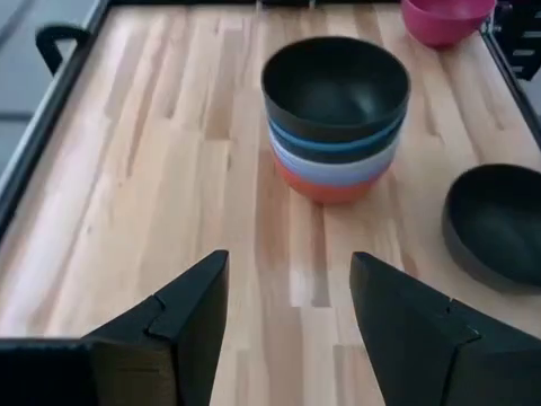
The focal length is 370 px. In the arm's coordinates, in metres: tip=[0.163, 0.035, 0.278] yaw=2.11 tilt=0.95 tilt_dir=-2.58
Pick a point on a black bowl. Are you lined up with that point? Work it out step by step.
Black bowl: pixel (336, 84)
Going straight down, the gripper lands at: (285, 397)
Offset right in the picture ≈ 0.071 m
Offset up in the picture ≈ 0.321 m
Picture right, in the arm's axes = (cos(yaw), sin(yaw)) = (cos(2.11), sin(2.11)) = (-0.513, 0.858)
Picture up, in the arm's axes = (-sin(yaw), cos(yaw)) = (-0.858, -0.513)
Move = offset right × picture right + offset up × picture up = 0.071 × (-0.513, 0.858) + 0.321 × (-0.858, -0.513) = (-0.312, -0.104) m
Goal = tip + move = (0.163, 0.035) + (-0.312, -0.104) = (-0.149, -0.069) m
Length of the move = √((-0.312)² + (-0.104)²) = 0.329 m
Lined up (within 0.02 m)? 0.329 ≥ 0.02, so no
